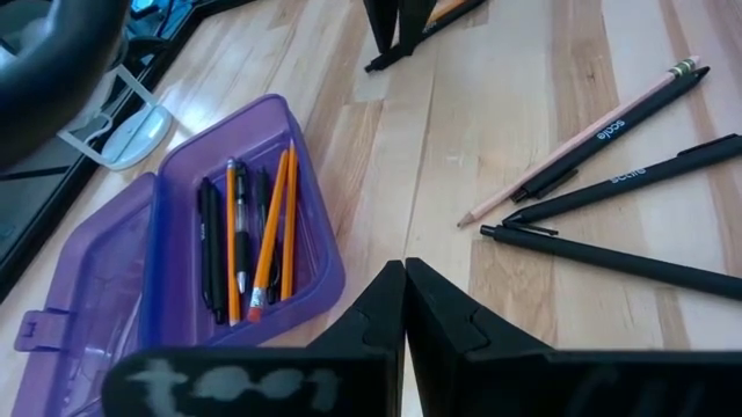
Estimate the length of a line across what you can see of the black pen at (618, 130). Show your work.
Real size ~ 14.7 cm
Edges: (516, 202), (709, 68)
Size in pixels = sqrt((709 - 516)**2 + (202 - 68)**2) = 235 px
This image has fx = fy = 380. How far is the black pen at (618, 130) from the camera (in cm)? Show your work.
Depth = focal length * real size / size in pixels = 380 * 14.7 / 235 = 23.8 cm
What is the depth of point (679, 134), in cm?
22.2
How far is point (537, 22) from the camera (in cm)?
32.5
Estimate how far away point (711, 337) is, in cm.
16.6
